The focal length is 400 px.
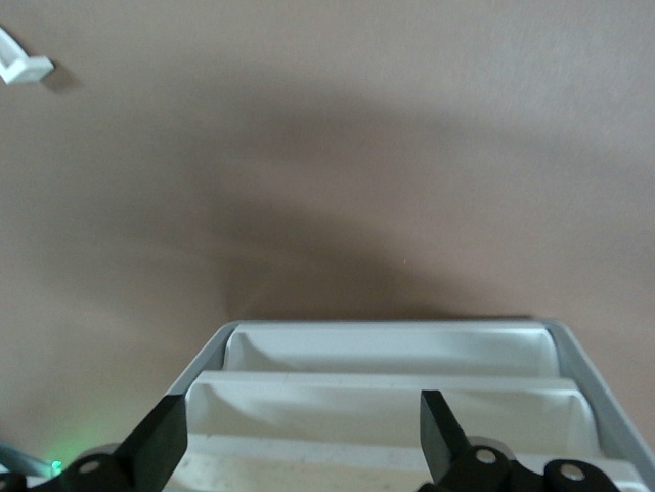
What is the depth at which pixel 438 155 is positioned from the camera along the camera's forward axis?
273 millimetres

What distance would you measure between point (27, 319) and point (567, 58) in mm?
521

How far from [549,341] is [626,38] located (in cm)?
19.6

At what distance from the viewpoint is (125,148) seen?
31.3cm

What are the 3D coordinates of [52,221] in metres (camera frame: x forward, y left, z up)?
(0.353, 0.250, 0.026)

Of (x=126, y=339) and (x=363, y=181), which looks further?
(x=126, y=339)

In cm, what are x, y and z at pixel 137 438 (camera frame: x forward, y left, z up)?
(11.8, 5.8, -5.6)

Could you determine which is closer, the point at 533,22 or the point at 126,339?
the point at 533,22

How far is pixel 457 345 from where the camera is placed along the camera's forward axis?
0.300 m

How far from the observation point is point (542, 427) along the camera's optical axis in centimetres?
23.1

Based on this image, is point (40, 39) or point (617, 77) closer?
point (617, 77)

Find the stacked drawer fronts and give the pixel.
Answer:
(389, 405)

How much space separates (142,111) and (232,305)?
0.173 meters

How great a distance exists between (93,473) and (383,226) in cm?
23.5

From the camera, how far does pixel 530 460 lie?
18.0 centimetres

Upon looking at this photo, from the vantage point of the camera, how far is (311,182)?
29.6 centimetres

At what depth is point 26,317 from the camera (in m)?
0.405

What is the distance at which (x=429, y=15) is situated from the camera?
243 millimetres
